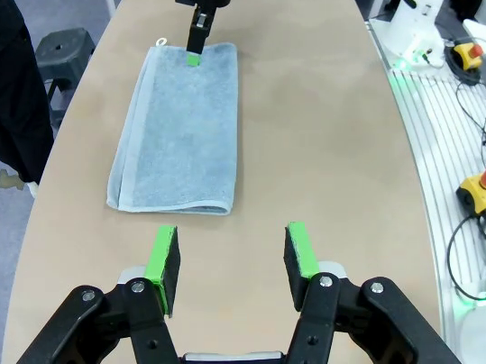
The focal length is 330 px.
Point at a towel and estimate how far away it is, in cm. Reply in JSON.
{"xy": [175, 160], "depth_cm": 47.6}
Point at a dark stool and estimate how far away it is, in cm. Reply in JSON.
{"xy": [65, 50], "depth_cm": 132.9}
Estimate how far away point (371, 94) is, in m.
0.568
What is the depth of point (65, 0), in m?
2.335
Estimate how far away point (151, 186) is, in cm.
45.1
